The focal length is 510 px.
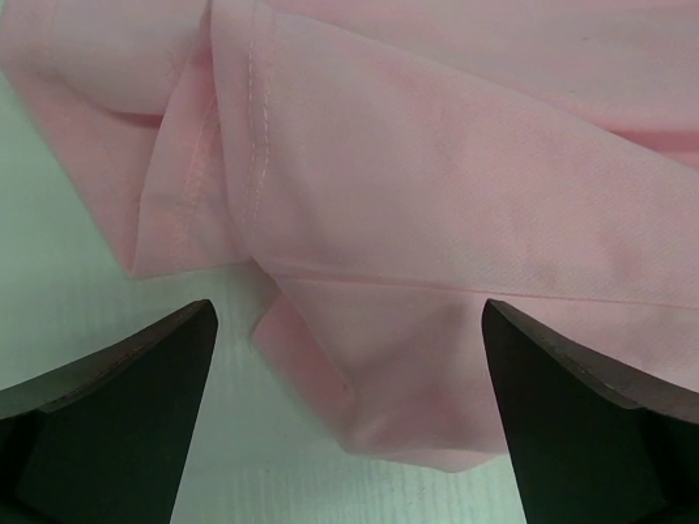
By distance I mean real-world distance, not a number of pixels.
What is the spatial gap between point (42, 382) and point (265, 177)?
0.088 metres

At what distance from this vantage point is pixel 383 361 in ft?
0.552

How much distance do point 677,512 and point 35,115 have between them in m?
0.219

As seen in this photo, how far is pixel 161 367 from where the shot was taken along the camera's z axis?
4.41 inches

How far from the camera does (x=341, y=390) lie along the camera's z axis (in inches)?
7.06

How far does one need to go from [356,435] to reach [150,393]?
89 millimetres

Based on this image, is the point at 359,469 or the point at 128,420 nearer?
the point at 128,420

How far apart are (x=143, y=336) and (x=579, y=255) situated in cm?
13.9

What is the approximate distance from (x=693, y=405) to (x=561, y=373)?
23mm

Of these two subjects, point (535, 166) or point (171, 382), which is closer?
point (171, 382)

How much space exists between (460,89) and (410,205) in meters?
0.045

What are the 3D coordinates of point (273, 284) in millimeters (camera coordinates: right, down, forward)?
(-28, 8, 193)

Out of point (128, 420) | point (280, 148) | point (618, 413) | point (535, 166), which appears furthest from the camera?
point (535, 166)

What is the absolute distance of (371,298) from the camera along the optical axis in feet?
0.533

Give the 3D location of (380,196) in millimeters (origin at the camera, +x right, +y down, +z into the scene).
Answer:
(10, -20, 159)

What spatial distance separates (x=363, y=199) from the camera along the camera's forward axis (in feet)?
0.521

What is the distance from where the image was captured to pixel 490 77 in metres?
0.215

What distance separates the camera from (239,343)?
188 millimetres

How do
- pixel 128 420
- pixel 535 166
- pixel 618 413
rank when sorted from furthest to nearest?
pixel 535 166
pixel 128 420
pixel 618 413

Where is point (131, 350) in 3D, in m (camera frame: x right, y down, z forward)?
(-0.044, 0.018, 0.104)

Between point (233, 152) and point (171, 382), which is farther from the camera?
point (233, 152)

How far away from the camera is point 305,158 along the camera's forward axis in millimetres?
156

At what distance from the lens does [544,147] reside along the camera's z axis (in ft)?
0.583
